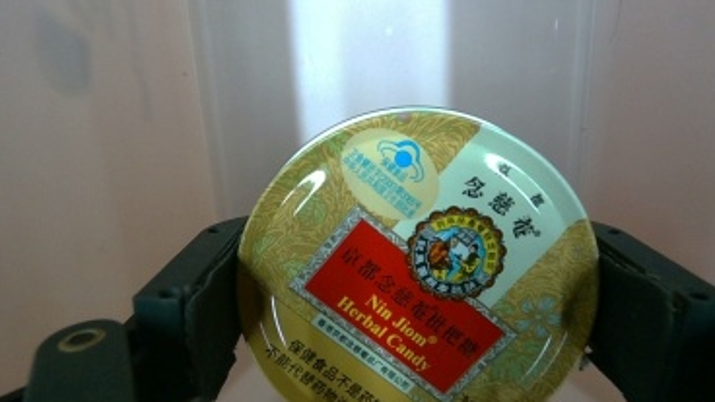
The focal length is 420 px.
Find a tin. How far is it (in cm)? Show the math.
Position in the image: (420, 274)
Edges: (239, 276), (595, 276)
Size in pixels = 595 − 239 = 356 px
Physical size ≈ 6.0 cm
Distance from the camera = focal length × physical size / size in pixels = 420 × 6.0 / 356 = 7.1 cm
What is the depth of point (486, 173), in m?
0.07
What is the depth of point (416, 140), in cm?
6.5
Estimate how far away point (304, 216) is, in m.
0.07
